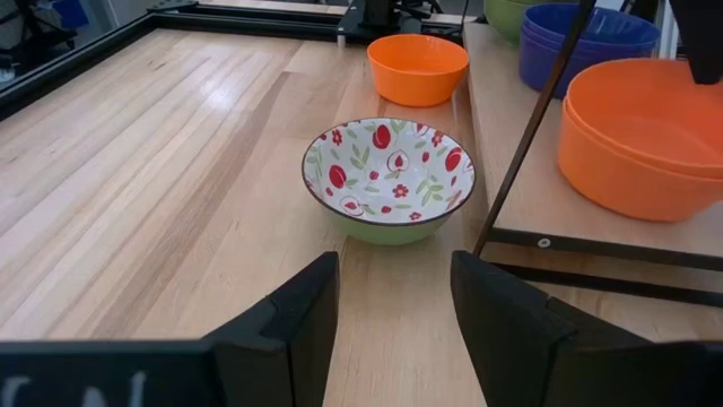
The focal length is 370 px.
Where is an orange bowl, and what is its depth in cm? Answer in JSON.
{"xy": [420, 62], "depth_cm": 47.0}
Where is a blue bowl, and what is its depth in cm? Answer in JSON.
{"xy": [616, 29], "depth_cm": 36.3}
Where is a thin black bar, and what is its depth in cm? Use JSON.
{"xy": [646, 289], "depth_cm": 25.2}
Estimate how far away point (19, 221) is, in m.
0.28
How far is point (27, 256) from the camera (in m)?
0.26
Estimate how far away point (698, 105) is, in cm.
26.3
